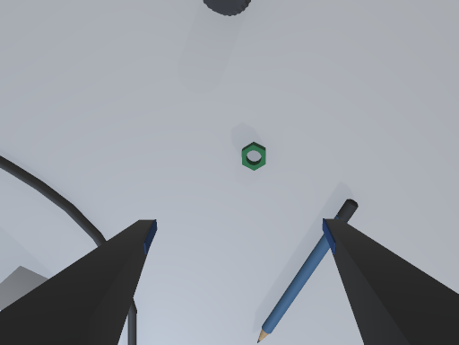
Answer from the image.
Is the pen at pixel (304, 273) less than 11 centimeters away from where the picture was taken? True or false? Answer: False
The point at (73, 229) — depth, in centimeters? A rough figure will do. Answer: 23 centimeters
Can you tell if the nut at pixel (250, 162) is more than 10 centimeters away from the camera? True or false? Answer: True
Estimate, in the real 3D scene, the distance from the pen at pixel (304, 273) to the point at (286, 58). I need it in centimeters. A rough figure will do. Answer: 12 centimeters
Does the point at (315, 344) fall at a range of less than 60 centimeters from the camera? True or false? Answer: True
